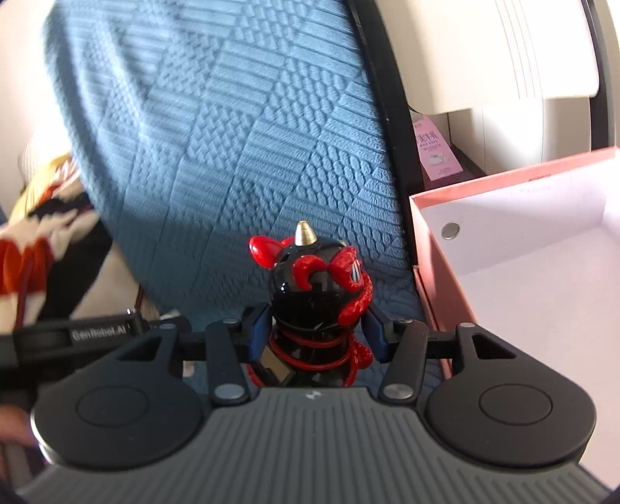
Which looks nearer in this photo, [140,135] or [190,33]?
[190,33]

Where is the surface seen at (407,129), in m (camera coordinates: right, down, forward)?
(0.086, -0.105, 0.244)

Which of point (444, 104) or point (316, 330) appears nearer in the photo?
point (316, 330)

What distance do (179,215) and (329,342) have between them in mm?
259

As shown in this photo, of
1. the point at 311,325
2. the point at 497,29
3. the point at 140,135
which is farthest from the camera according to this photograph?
the point at 140,135

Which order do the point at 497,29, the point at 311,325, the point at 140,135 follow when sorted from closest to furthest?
the point at 311,325 → the point at 497,29 → the point at 140,135

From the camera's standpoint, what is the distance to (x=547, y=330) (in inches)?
9.09

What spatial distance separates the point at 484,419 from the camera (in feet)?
0.141

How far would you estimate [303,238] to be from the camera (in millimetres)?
121

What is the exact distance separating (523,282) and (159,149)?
45.0cm

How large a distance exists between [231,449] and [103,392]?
0.114 ft

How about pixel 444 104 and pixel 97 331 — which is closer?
pixel 97 331

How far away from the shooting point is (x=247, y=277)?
0.333 m

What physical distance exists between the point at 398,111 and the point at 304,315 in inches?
8.21

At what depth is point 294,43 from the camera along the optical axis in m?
0.212

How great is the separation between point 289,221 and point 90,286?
29.1cm

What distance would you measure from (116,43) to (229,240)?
268mm

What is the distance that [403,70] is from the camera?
0.684ft

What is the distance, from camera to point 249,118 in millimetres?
251

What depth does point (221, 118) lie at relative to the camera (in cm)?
25.1

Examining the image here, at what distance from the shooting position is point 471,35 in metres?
0.185

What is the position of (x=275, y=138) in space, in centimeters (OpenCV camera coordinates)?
(-3.8, -9.9, 26.0)

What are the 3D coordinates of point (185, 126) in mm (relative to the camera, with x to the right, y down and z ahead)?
(-133, -117, 256)
